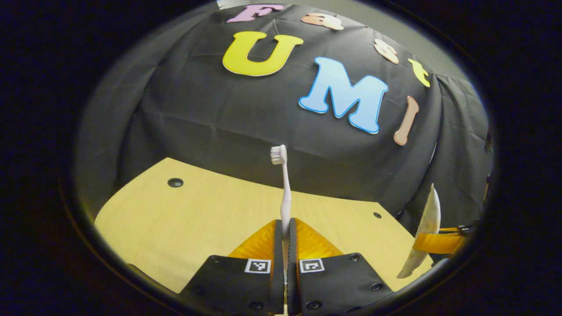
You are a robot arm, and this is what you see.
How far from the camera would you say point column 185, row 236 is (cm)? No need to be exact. 21 cm
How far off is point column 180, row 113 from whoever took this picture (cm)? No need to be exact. 48 cm
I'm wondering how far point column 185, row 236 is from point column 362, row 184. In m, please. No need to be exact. 0.79 m
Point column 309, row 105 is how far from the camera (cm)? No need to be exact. 52 cm
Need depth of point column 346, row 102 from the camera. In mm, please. 521 mm
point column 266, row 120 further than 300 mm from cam yes
